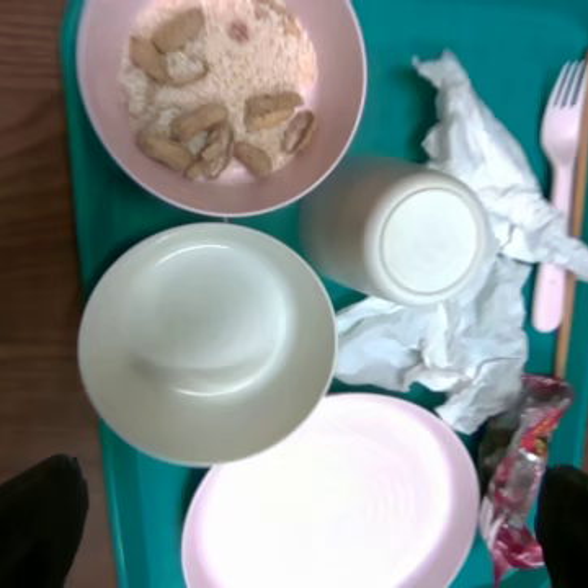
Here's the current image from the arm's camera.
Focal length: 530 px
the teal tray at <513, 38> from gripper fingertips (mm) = 285
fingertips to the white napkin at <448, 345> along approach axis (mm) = 194
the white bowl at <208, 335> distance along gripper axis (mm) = 180
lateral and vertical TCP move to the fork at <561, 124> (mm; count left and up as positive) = [-143, 26]
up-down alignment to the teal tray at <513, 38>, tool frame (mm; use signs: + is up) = 72
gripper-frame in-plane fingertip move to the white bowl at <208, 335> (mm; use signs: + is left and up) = [57, -75]
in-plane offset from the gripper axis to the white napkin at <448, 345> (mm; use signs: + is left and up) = [-78, -90]
